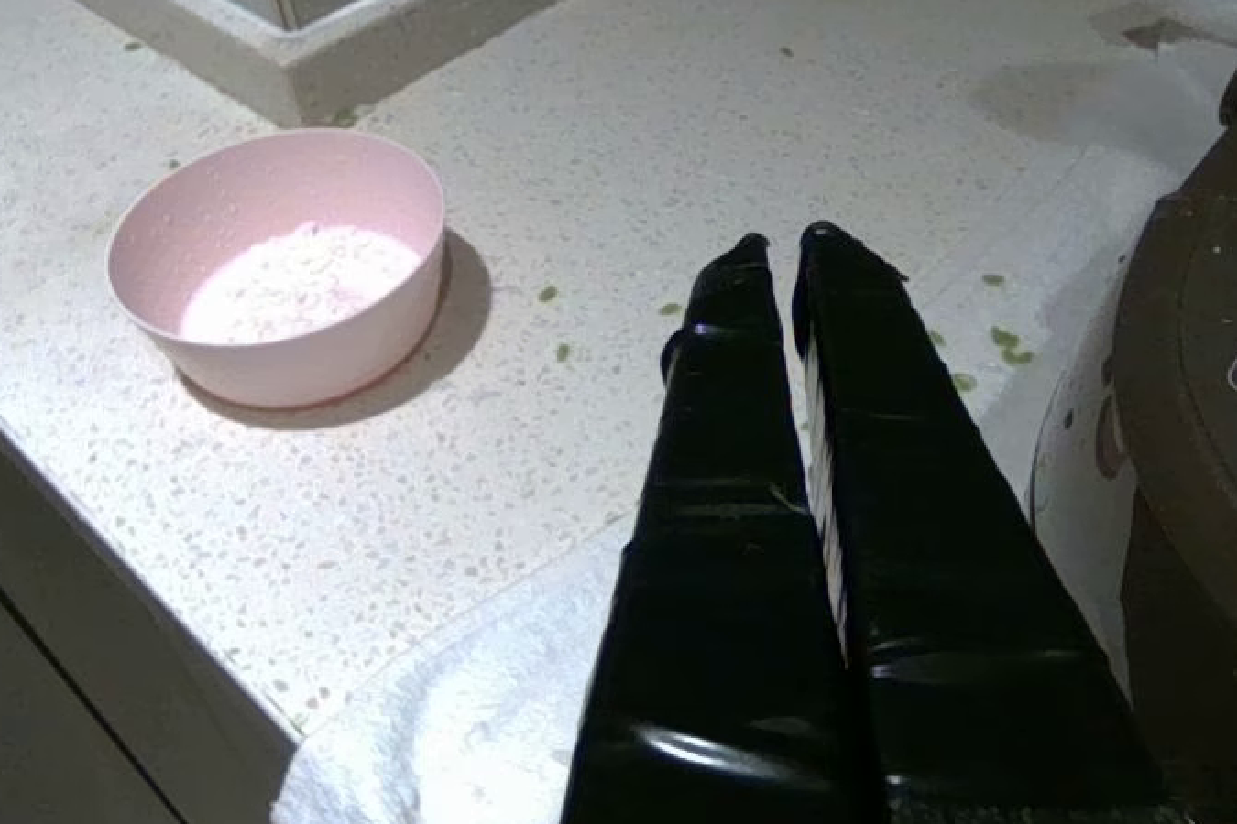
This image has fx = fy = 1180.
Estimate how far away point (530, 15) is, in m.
0.615
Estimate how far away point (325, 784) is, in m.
0.320
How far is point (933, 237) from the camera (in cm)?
48.1
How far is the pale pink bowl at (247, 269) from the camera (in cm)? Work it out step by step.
Physical size ≈ 12.2 cm
Endpoints: (109, 269), (442, 269)
Size in pixels = 442 - 109 = 333 px
Distance = focal length · physical size / size in pixels = 1180 · 12.2 / 333 = 43.2 cm
